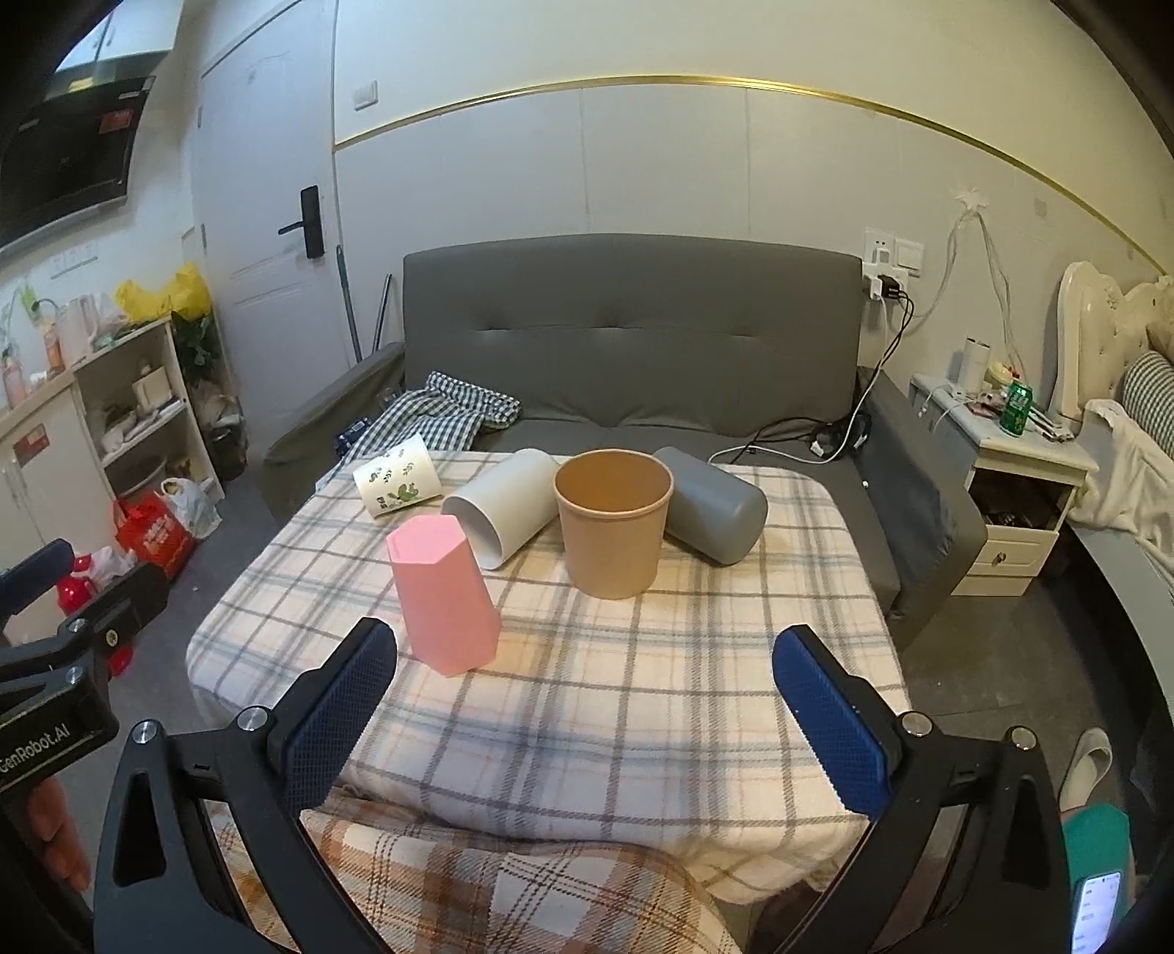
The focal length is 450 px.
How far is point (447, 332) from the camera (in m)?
1.08
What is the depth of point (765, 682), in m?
0.27
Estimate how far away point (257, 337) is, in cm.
138.6
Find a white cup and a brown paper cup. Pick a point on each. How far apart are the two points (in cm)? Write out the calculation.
White cup: at (503, 505), depth ~ 34.7 cm
Brown paper cup: at (613, 494), depth ~ 36.7 cm
Offset across the image ~ 8.7 cm
Depth offset = 36.7 - 34.7 = 2.0 cm
Total distance = sqrt(offset across the image**2 + depth offset**2) = sqrt(8.7**2 + 2.0**2) = 8.9 cm
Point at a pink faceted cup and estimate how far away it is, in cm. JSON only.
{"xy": [450, 614], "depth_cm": 25.7}
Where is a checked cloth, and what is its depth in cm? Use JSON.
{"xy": [637, 720], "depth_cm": 25.0}
